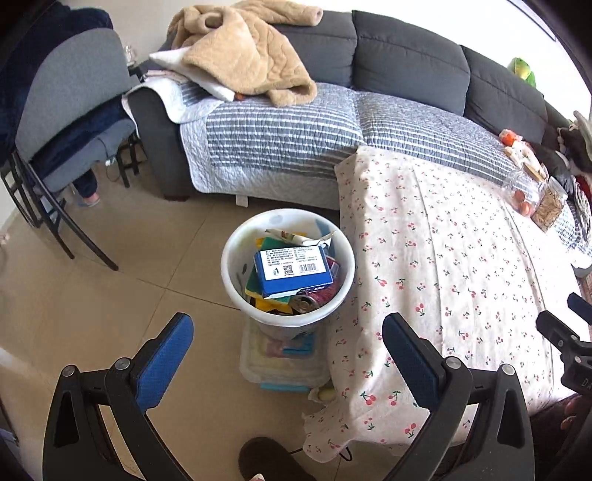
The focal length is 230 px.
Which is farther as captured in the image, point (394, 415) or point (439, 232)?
point (439, 232)

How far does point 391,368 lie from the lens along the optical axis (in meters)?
0.212

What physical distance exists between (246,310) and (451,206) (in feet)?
1.423

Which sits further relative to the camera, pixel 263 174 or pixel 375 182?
pixel 263 174

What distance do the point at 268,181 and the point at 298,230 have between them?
344 millimetres

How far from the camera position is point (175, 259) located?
0.690 m

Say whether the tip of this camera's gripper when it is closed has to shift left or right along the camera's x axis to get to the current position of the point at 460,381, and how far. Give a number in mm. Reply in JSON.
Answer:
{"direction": "right", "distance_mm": 57}

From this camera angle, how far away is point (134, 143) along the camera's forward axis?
3.186 feet

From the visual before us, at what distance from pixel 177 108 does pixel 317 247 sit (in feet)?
2.144

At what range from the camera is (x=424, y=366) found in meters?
0.062

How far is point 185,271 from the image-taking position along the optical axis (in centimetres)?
66.3

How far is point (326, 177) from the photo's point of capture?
2.006ft

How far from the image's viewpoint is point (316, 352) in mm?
405

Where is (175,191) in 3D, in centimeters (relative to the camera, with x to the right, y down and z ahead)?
(-46.2, -23.7, 82.0)

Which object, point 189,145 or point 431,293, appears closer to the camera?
point 431,293

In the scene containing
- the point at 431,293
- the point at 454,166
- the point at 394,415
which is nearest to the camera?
the point at 394,415

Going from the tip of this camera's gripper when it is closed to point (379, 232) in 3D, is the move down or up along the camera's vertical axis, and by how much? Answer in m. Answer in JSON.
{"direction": "up", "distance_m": 0.061}

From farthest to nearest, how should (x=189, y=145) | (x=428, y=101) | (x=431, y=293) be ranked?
(x=428, y=101) > (x=189, y=145) > (x=431, y=293)

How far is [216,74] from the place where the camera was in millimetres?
474

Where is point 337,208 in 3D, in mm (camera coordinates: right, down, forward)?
(150, -127, 696)

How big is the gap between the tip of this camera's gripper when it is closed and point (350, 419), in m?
0.162

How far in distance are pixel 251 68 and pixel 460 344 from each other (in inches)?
32.38

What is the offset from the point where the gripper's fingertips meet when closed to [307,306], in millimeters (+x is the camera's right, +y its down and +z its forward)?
(24, 43, 173)

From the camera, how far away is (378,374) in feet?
0.685

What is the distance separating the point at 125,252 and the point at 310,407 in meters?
0.813

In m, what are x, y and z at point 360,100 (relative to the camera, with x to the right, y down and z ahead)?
(0.272, -0.571, 0.705)

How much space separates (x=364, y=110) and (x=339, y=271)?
1.951 feet
